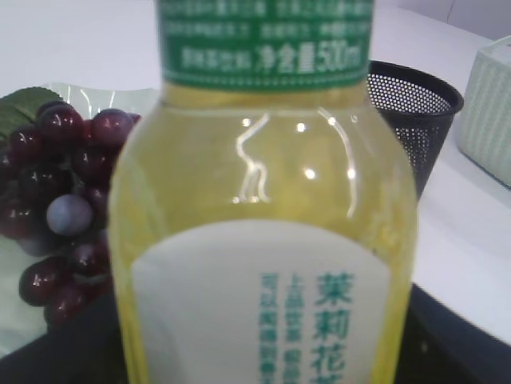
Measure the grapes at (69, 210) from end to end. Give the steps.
Real span ≈ 1.8 cm
Opposite edges: (69, 194), (69, 236)
Span in pixels = 236 - 194 = 42 px
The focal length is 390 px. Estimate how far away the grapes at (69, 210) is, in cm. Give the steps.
Distance from the camera = focal length × real span / span in pixels = 390 × 1.8 / 42 = 16.7 cm
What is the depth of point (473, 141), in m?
0.356
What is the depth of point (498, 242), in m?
0.276
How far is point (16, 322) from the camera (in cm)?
18.4
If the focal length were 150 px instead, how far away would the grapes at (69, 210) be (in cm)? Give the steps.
Distance from the camera = focal length × real span / span in pixels = 150 × 1.8 / 42 = 6.4 cm
